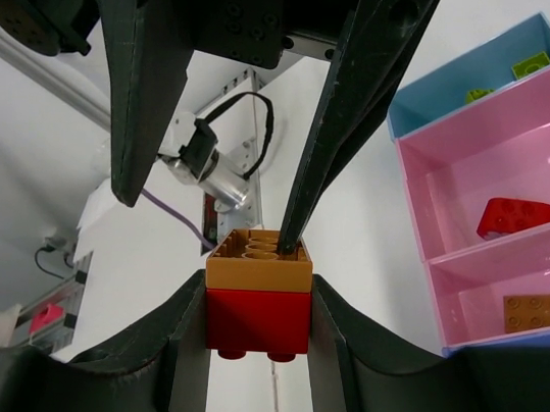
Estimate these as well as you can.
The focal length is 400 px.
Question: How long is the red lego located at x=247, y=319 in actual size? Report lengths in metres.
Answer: It measures roughly 0.031 metres.

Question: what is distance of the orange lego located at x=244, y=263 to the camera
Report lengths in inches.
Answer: 4.7 inches.

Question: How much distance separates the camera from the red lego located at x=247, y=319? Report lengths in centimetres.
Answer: Around 12.0 centimetres.

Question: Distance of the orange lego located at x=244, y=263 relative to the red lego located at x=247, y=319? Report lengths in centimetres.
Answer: I'd say 1.7 centimetres.

